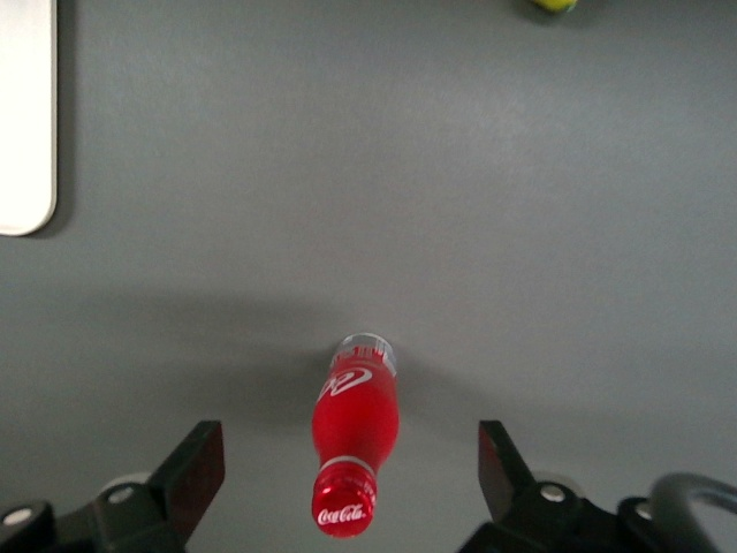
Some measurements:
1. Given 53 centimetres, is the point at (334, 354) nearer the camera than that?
Yes
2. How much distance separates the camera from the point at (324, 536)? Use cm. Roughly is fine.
39
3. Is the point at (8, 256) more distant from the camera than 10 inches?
Yes
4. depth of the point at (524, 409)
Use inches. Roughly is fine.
15
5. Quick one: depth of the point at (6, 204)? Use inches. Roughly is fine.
14
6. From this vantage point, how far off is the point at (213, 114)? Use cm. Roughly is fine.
34
